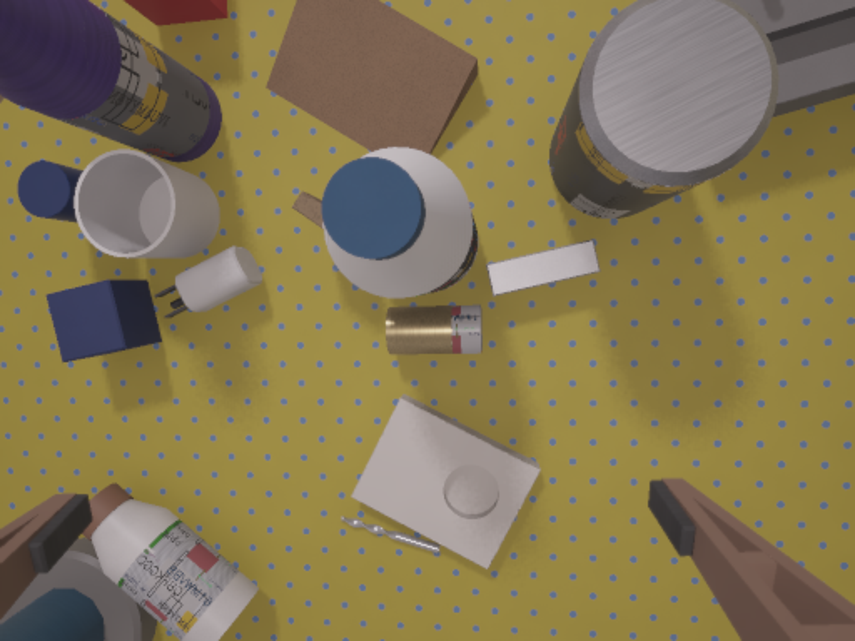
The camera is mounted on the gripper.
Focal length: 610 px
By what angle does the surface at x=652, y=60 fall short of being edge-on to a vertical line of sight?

Approx. 90°.

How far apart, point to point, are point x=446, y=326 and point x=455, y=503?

Approx. 10 centimeters.

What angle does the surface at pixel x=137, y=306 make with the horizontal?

Approx. 90°.

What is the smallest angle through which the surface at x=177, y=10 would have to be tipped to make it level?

Approx. 90°.

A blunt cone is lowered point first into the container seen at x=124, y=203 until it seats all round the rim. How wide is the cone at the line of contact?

Approx. 5 centimeters.

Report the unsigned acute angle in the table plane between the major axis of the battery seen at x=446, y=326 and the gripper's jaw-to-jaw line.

Approx. 0°.

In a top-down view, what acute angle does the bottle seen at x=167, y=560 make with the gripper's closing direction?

Approx. 41°.

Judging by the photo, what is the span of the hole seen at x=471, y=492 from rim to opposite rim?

Approx. 3 centimeters.

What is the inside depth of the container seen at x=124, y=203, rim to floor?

Approx. 5 centimeters.

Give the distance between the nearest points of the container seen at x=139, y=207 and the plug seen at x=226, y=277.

Approx. 1 centimeter.

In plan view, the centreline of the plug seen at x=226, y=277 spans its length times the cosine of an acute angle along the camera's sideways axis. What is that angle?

Approx. 26°.

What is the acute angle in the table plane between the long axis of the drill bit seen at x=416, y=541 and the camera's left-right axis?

Approx. 15°.

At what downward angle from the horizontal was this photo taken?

Approx. 83°.

